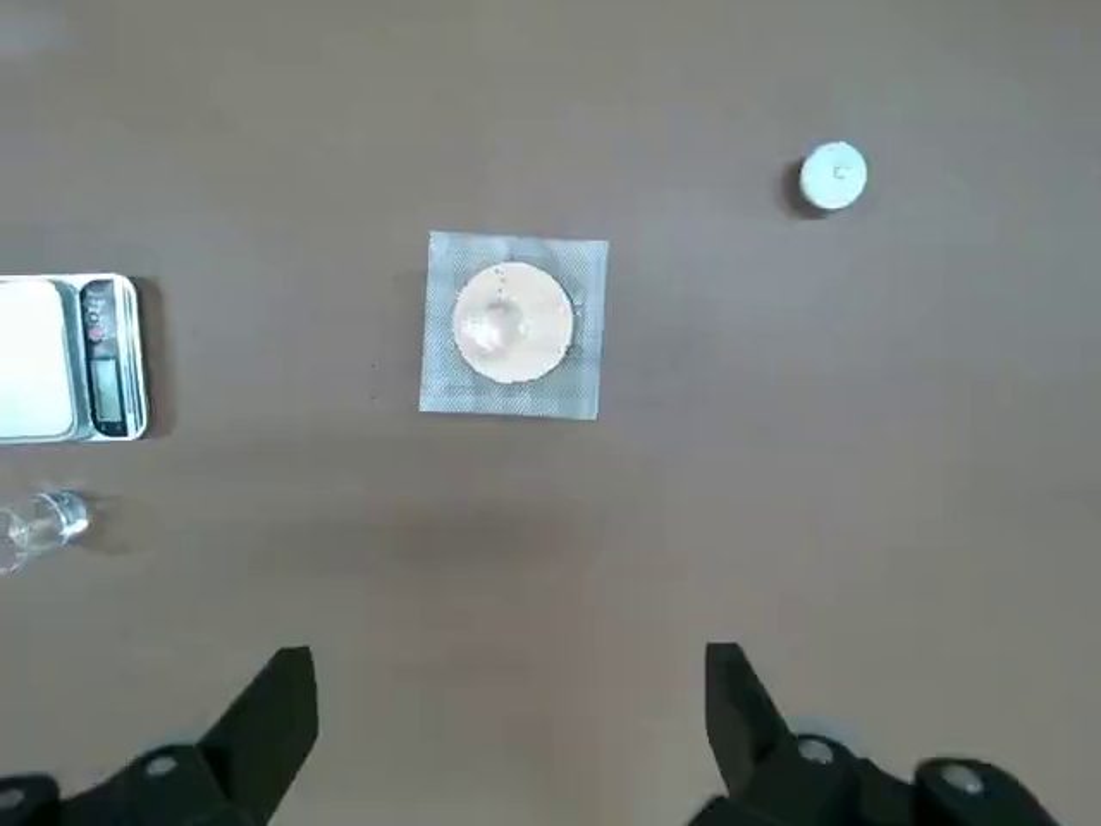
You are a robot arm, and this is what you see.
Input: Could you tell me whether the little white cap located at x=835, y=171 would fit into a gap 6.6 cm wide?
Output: Yes.
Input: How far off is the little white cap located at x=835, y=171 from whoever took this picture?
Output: Estimated at 53.3 cm.
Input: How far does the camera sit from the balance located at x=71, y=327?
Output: 58.0 cm.
